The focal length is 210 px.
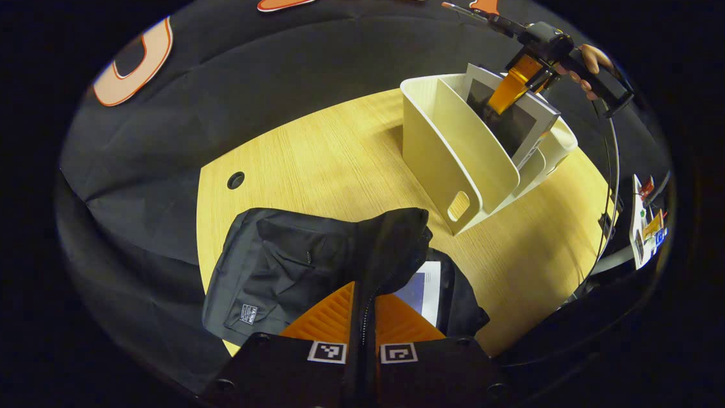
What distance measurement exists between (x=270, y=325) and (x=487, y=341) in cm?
37.2

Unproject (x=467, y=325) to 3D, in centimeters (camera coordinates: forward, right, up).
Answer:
(24.0, 16.5, -21.7)

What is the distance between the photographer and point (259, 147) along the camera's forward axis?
51.4 cm

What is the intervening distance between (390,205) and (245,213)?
0.275 m

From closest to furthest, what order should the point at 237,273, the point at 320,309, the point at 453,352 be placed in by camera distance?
the point at 453,352 < the point at 320,309 < the point at 237,273

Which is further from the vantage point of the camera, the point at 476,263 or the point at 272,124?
the point at 272,124

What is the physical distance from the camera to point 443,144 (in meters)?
0.250

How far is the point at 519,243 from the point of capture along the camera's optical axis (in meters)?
0.309

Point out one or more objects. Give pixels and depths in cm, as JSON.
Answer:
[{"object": "schoolbag", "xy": [286, 272], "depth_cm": 28.6}, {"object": "book", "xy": [426, 286], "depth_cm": 27.5}, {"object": "wooden table", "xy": [311, 157], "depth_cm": 46.7}]

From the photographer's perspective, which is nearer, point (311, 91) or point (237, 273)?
point (237, 273)

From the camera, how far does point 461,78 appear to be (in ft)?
0.945

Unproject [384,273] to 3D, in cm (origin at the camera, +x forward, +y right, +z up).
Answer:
(12.9, 1.4, -5.2)

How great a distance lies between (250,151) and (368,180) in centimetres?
36.7

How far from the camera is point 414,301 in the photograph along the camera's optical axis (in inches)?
10.54

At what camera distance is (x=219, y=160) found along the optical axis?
0.516 m

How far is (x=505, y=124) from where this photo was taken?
0.242 meters

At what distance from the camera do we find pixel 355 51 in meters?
0.362

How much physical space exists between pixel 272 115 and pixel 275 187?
9.04 inches
